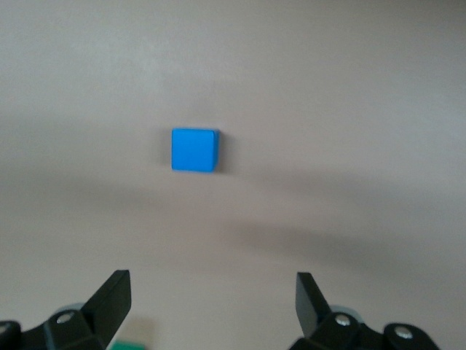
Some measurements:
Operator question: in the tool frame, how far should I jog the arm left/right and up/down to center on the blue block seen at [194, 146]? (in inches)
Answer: 1.3 in to the left, 2.9 in up
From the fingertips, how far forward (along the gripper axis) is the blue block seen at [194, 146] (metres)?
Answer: 0.171 m
